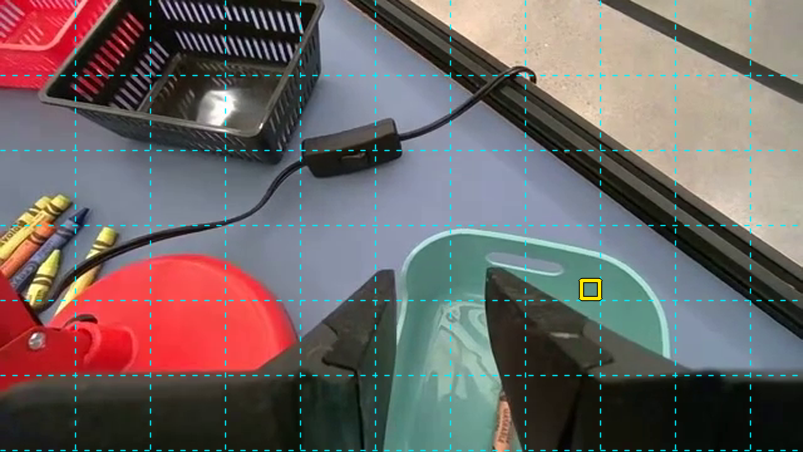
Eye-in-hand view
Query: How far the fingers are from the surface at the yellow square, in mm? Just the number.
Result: 105
